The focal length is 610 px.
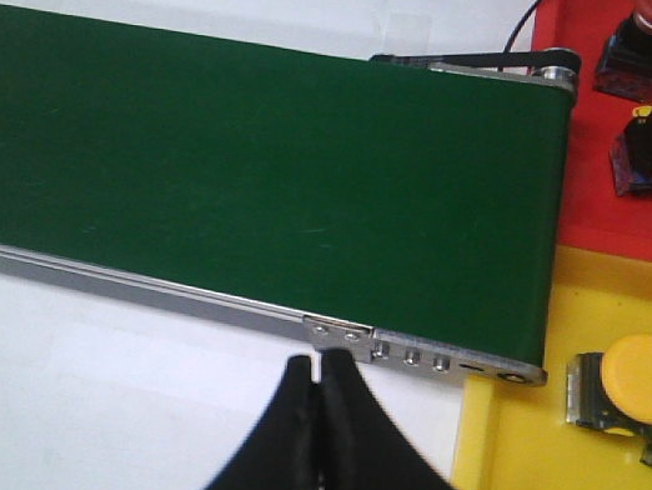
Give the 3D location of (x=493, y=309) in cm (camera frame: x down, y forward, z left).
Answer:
(3.0, 28.5, -7.8)

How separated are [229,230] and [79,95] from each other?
0.127 meters

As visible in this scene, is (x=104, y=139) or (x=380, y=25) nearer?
(x=104, y=139)

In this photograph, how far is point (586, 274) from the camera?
0.342 meters

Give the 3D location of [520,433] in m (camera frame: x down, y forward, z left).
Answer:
(0.099, 0.328, -0.103)

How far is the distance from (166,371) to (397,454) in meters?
0.304

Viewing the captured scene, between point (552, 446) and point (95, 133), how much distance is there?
299mm

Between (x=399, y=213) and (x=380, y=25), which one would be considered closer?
(x=399, y=213)

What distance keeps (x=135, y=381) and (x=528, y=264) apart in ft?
0.756

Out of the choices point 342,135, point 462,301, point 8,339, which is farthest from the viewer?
point 8,339

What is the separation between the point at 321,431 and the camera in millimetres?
91

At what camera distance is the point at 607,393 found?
0.857ft

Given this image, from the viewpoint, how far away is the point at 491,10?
43.4 centimetres

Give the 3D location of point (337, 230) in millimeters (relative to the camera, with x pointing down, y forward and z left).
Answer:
(-7, 307, -6)

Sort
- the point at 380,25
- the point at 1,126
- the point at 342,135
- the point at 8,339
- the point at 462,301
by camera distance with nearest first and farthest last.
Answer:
1. the point at 462,301
2. the point at 342,135
3. the point at 1,126
4. the point at 8,339
5. the point at 380,25

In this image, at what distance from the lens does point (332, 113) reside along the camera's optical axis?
0.331 meters

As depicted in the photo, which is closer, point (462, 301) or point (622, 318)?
point (462, 301)

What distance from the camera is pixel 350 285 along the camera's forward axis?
0.296m

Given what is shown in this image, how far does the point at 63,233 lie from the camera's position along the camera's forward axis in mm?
320

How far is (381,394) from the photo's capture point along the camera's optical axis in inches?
13.63

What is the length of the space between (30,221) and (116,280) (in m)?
0.059

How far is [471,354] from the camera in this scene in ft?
0.914

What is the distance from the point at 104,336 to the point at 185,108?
147mm
